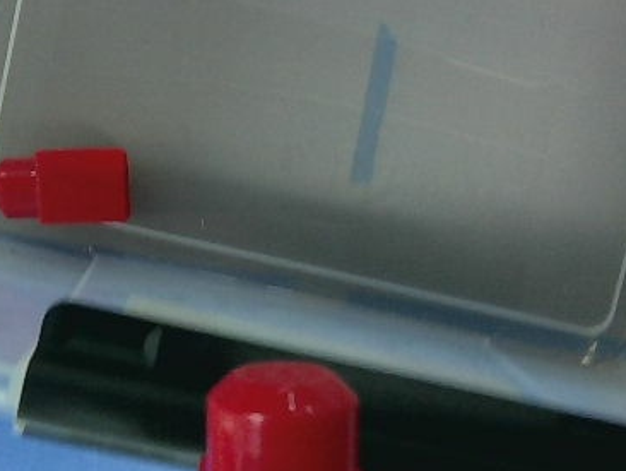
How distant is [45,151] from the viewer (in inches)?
12.64

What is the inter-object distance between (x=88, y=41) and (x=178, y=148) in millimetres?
62

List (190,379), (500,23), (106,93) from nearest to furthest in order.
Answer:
(190,379), (106,93), (500,23)

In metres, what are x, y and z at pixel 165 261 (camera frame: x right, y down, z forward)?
(-0.069, 0.012, 0.363)

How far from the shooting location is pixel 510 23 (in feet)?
1.253

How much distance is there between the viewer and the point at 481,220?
38.5 centimetres

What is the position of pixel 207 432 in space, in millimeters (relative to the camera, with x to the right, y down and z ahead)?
(-20, 37, 146)

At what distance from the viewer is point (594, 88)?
0.390m

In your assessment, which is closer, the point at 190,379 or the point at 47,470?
the point at 190,379

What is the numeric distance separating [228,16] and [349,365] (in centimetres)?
20.4

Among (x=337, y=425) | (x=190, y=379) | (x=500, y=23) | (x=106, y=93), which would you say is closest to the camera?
(x=337, y=425)

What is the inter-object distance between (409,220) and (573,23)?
0.118 metres

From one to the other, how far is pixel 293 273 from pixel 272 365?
216mm

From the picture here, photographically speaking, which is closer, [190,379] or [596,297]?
[190,379]

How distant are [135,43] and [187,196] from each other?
7.2 cm

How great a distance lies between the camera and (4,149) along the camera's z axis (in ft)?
1.140

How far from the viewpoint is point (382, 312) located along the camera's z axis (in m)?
0.381

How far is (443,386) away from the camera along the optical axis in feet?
0.717

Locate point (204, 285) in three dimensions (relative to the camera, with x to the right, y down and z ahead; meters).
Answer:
(-0.050, 0.023, 0.361)

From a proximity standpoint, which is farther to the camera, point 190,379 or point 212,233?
point 212,233

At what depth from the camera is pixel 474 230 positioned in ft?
1.264

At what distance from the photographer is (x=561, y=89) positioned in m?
0.388

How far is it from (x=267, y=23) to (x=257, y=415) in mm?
260
